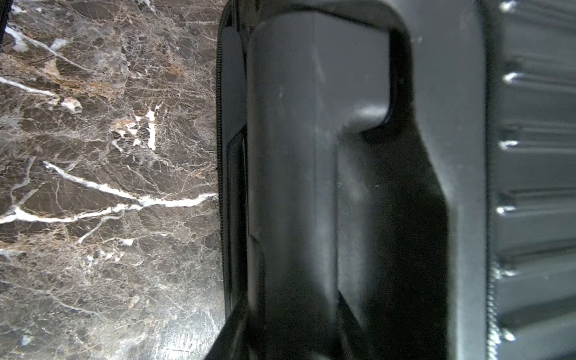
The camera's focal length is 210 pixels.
Along the camera's viewing axis, the surface at (165,82) is 23.0 centimeters out.
Going straight from the surface at (165,82) to the surface at (180,117) covers 3.8 centimeters.
Relative to the camera, the surface at (458,145) sits at a depth of 7.3 centimeters.
Measured point to point, the surface at (170,141) and the surface at (458,145) are 24.2 centimeters apart.
